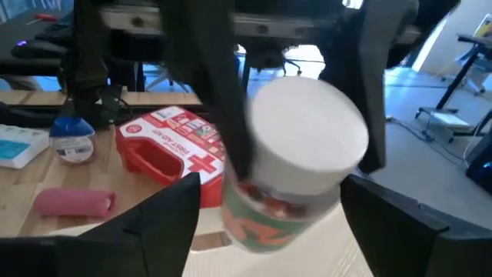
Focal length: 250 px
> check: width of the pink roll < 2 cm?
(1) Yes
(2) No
2
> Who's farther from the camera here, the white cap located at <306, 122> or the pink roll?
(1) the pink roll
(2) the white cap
1
